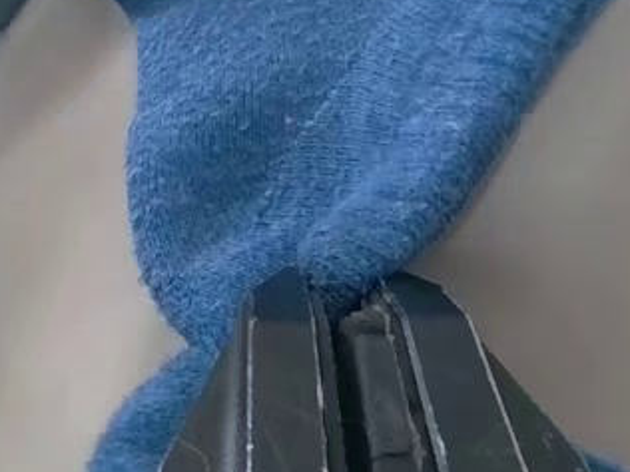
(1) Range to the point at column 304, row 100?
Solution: About 11.3 centimeters
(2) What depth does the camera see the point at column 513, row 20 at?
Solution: About 9.5 centimeters
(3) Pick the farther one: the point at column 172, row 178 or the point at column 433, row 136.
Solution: The point at column 172, row 178
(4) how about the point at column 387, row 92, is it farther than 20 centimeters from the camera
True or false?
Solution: False
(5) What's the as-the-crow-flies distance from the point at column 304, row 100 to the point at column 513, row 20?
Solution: About 3.2 centimeters
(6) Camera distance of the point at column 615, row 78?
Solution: About 10.3 centimeters
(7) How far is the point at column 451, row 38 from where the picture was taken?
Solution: About 10.0 centimeters
